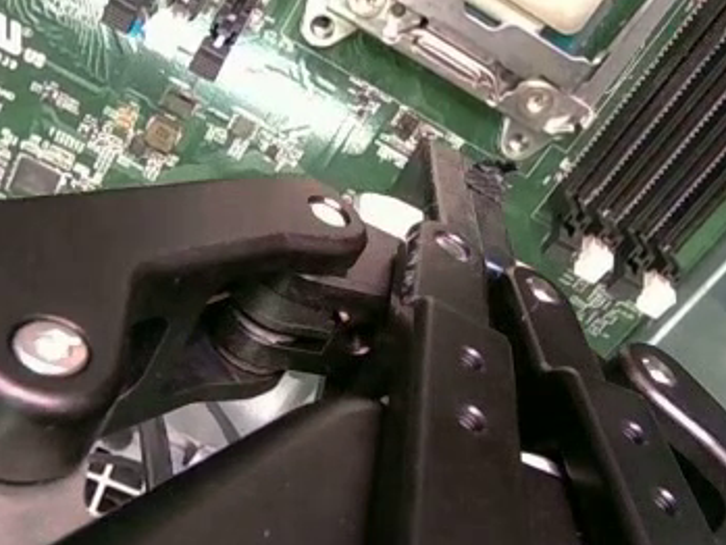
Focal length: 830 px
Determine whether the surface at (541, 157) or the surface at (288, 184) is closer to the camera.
the surface at (288, 184)
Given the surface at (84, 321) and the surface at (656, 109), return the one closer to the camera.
the surface at (84, 321)
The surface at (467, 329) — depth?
10.0 cm
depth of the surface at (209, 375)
10.6 cm
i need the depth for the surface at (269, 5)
18.8 cm
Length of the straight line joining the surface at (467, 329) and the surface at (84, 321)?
4.5 cm
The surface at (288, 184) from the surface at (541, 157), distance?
10.9 cm
